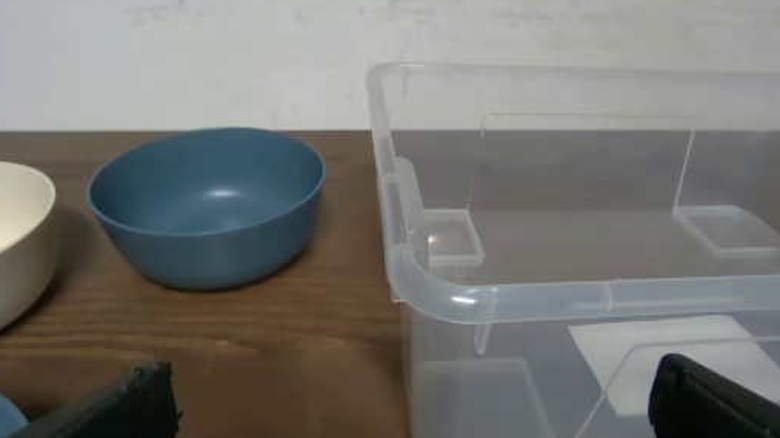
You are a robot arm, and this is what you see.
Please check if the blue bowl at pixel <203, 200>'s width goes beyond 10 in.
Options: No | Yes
No
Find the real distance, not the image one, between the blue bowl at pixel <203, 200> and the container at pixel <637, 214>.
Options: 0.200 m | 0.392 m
0.392 m
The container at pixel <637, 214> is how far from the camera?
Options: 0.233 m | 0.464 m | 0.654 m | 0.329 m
0.464 m
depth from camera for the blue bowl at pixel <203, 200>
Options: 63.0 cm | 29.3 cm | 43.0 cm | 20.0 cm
43.0 cm
